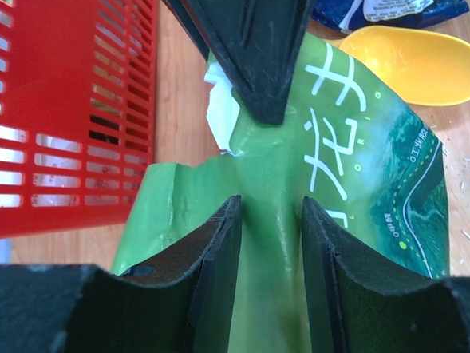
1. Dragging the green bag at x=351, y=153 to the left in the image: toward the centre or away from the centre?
Toward the centre
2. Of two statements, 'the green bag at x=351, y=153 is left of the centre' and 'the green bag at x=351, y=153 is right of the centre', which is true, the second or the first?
The second
